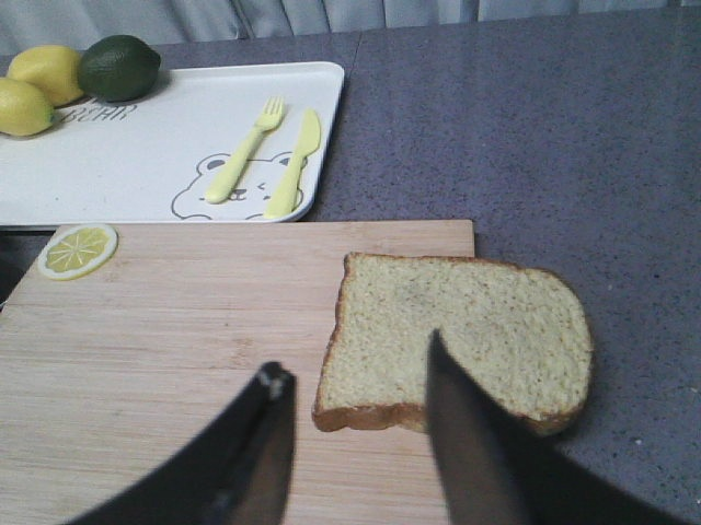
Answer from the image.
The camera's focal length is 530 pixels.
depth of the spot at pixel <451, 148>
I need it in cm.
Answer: 46.8 centimeters
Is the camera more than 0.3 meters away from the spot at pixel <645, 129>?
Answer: Yes
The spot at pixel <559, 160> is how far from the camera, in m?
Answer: 0.436 meters
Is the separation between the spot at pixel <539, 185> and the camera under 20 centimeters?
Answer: No
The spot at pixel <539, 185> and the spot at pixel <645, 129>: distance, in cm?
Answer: 11.3 centimeters
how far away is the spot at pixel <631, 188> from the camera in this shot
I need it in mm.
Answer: 401 millimeters
